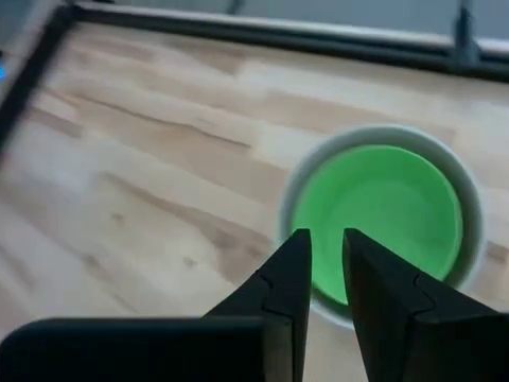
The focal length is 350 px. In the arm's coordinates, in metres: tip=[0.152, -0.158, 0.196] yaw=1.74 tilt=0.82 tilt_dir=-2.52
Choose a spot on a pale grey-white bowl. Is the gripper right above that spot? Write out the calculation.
Pale grey-white bowl: pixel (403, 137)
Where the gripper would land: (420, 291)
Gap right in the image ≈ 0.008 m, ignoring height (the point only appears left of the landing spot because of the viewpoint)
Gap up in the image ≈ 0.107 m
Image right, in the arm's axes = (cos(yaw), sin(yaw)) = (cos(1.74), sin(1.74)) = (-0.168, 0.986)
Image up, in the arm's axes = (-sin(yaw), cos(yaw)) = (-0.986, -0.168)
Move = gap right · image right + gap up · image up = 0.008 · (-0.168, 0.986) + 0.107 · (-0.986, -0.168) = (-0.107, -0.010) m
Goal = tip + move = (0.152, -0.158) + (-0.107, -0.010) = (0.045, -0.168) m
Length of the move = √((-0.107)² + (-0.010)²) = 0.107 m
Lined up (within 0.02 m)? 0.107 ≥ 0.02, so no
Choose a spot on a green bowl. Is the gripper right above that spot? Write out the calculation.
Green bowl: pixel (378, 191)
Where the gripper would land: (420, 291)
Gap right in the image ≈ -0.022 m
Gap up in the image ≈ 0.083 m
Image right, in the arm's axes = (cos(yaw), sin(yaw)) = (cos(1.74), sin(1.74)) = (-0.168, 0.986)
Image up, in the arm's axes = (-sin(yaw), cos(yaw)) = (-0.986, -0.168)
Move = gap right · image right + gap up · image up = -0.022 · (-0.168, 0.986) + 0.083 · (-0.986, -0.168) = (-0.078, -0.036) m
Goal = tip + move = (0.152, -0.158) + (-0.078, -0.036) = (0.074, -0.194) m
Length of the move = √((-0.078)² + (-0.036)²) = 0.086 m
Lined up (within 0.02 m)? 0.086 ≥ 0.02, so no
